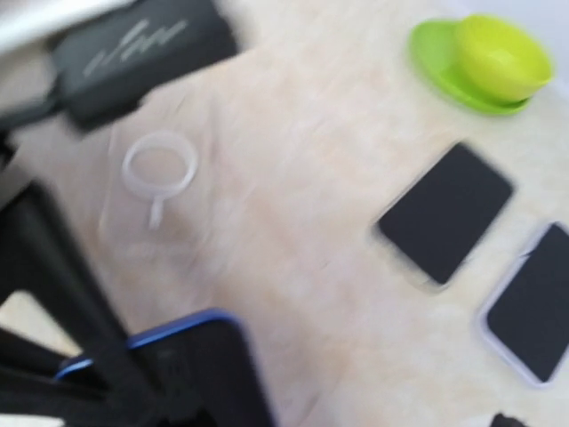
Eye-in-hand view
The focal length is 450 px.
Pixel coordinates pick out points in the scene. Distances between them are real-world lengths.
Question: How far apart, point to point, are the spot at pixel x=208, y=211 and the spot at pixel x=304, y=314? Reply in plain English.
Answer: roughly 10.1 centimeters

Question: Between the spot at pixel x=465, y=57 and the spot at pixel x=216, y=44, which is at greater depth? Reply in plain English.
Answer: The more distant is the spot at pixel x=465, y=57.

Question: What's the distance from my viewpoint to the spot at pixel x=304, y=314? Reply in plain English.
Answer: 29.7 centimeters, roughly.

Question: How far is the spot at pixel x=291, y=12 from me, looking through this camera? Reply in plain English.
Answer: It's 47.5 centimeters away.

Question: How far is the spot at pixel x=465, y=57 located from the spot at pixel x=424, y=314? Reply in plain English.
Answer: 26.6 centimeters or so.

